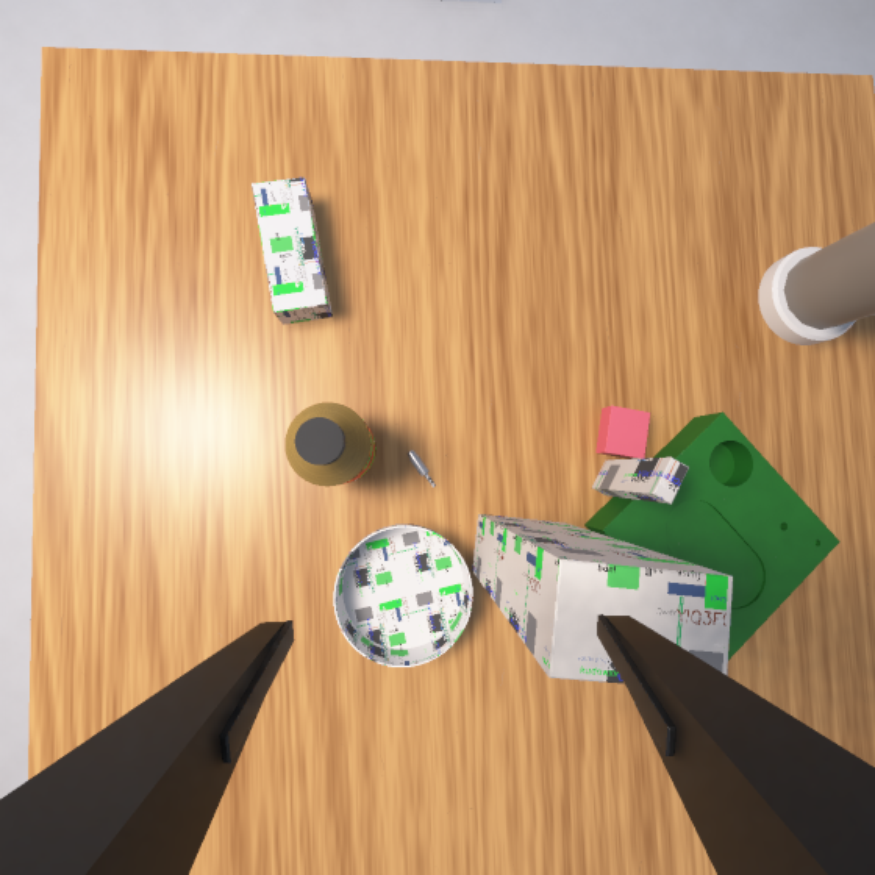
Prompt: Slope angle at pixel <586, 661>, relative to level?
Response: about 0°

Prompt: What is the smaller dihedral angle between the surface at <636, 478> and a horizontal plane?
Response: about 90°

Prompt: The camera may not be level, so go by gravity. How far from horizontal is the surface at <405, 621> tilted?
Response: about 0°

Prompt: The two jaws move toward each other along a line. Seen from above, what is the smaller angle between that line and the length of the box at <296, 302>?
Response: about 81°

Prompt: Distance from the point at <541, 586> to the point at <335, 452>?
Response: about 15 centimetres

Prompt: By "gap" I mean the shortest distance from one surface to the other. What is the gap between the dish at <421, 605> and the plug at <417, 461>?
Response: about 3 centimetres

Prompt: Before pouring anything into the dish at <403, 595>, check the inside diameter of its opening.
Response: about 11 centimetres

